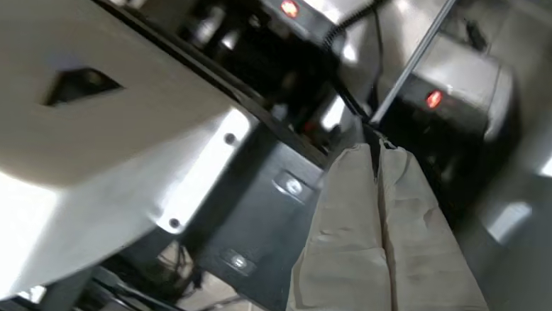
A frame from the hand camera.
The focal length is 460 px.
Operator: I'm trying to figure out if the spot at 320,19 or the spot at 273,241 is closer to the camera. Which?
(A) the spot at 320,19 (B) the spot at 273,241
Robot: B
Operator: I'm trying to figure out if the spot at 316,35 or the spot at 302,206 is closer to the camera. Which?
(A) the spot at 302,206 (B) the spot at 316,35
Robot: A
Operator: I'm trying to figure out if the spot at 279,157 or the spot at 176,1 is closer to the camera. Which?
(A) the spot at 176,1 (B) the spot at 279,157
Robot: B
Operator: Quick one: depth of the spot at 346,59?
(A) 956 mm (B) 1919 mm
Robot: A
